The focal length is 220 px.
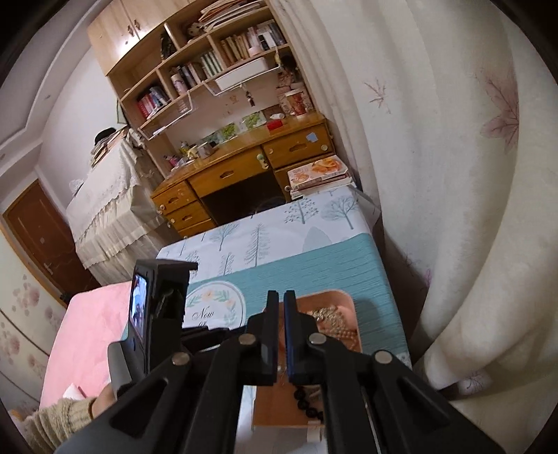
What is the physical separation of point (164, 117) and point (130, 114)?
0.292 m

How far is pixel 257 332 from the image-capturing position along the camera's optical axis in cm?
8.3

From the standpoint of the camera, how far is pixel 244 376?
65mm

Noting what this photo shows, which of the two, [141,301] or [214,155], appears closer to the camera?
[141,301]

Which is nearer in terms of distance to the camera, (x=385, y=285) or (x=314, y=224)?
(x=385, y=285)

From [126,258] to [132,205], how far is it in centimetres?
55.2

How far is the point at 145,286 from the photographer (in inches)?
4.67

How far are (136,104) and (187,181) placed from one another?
855 mm

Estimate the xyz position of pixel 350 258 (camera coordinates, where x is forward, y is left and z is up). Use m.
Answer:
(0.352, -0.121, -0.031)

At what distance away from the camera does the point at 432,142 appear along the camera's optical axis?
189mm

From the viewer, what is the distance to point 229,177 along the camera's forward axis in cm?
111.9

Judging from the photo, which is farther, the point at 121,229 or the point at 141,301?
the point at 121,229

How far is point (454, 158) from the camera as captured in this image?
131mm

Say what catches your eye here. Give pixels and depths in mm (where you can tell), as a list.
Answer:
- tray [331,295]: 276 mm
- wooden desk [244,171]: 1096 mm
- pink bed [90,334]

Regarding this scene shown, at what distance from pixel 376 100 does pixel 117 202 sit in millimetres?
1685

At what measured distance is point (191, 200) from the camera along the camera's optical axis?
48.32 inches

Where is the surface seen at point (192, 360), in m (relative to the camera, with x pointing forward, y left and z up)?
(0.065, 0.032, -0.044)

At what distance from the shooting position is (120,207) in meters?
1.224
